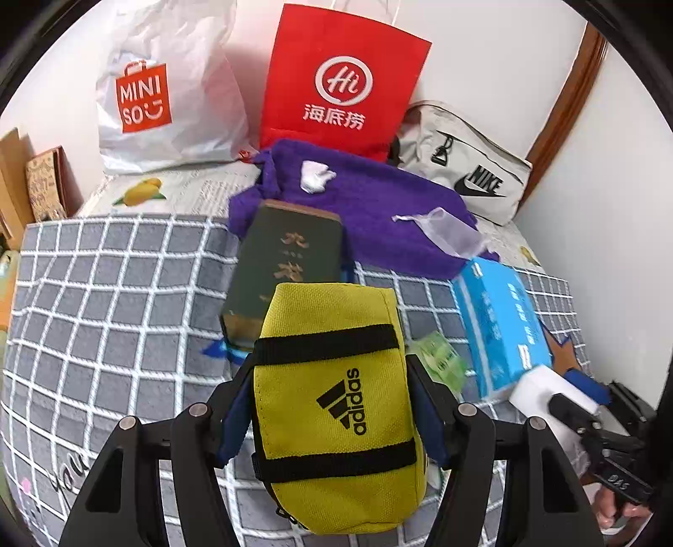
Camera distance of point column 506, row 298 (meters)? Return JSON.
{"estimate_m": 0.240}
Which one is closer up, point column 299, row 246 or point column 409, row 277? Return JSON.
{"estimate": "point column 299, row 246"}
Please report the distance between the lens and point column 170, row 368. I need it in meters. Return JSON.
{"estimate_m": 0.168}
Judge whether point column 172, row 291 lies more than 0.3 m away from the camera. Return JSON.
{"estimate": false}
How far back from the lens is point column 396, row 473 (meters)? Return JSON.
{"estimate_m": 0.078}
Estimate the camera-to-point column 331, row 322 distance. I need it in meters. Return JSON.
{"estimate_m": 0.099}
